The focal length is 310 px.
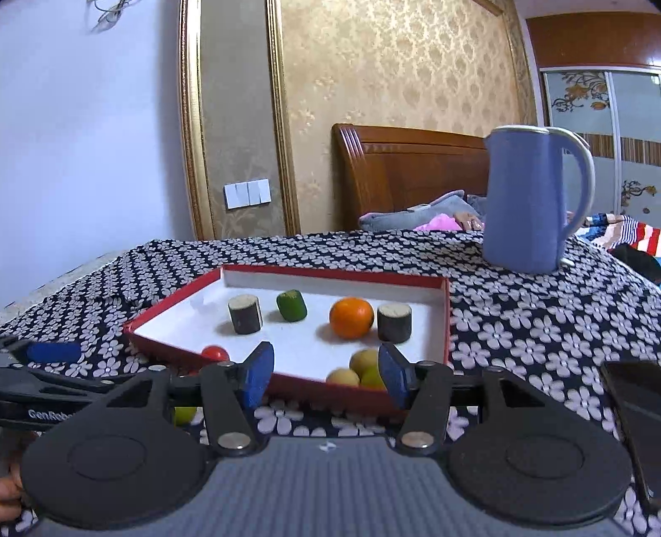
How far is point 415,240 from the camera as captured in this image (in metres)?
0.61

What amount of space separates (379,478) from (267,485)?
19 mm

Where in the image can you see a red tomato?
[216,352]

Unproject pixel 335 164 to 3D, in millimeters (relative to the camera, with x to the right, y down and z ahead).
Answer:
(24, -454, 1317)

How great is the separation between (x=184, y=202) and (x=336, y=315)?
1.00 meters

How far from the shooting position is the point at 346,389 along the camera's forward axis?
195 mm

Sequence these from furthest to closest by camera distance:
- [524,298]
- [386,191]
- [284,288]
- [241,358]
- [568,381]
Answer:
[386,191] > [284,288] > [524,298] > [241,358] > [568,381]

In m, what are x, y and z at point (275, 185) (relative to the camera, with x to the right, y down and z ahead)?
(-0.211, -0.319, 1.160)

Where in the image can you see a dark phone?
(640, 413)

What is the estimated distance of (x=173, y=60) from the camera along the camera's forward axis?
0.89 m

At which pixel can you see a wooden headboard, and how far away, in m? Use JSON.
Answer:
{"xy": [408, 172], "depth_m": 1.407}

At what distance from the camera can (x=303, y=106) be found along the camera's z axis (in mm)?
1181

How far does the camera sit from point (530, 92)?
2.06 meters

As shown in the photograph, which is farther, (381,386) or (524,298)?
(524,298)

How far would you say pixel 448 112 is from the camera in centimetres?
162.4

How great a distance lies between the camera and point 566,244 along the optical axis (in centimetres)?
52.2

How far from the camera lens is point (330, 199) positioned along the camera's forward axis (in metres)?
1.33

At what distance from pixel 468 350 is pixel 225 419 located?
254 millimetres

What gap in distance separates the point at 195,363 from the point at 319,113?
123.5 centimetres

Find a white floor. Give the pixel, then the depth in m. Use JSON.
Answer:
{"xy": [315, 347], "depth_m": 0.293}

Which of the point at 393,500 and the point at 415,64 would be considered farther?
the point at 415,64

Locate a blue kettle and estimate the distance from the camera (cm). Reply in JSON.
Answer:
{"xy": [530, 196], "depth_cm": 39.5}
